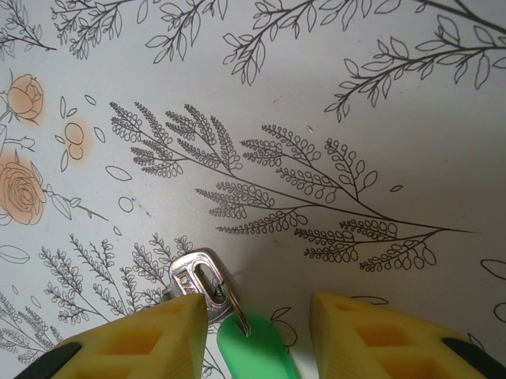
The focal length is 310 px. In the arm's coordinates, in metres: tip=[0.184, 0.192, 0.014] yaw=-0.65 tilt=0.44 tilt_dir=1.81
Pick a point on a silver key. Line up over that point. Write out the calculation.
Silver key: pixel (194, 272)
Going straight down, the gripper lands at: (264, 297)
Offset right in the picture ≈ -0.025 m
Offset up in the picture ≈ 0.006 m
Picture right, in the arm's axes = (cos(yaw), sin(yaw)) = (cos(-0.65), sin(-0.65)) = (0.796, -0.605)
Picture up, in the arm's axes = (-sin(yaw), cos(yaw)) = (0.605, 0.796)
Move = offset right × picture right + offset up × picture up = -0.025 × (0.796, -0.605) + 0.006 × (0.605, 0.796) = (-0.016, 0.020) m
Goal = tip + move = (0.184, 0.192) + (-0.016, 0.020) = (0.168, 0.212) m
Length of the move = √((-0.016)² + 0.020²) = 0.026 m
Lined up before moving (within 0.02 m)? 0.026 ≥ 0.02, so no
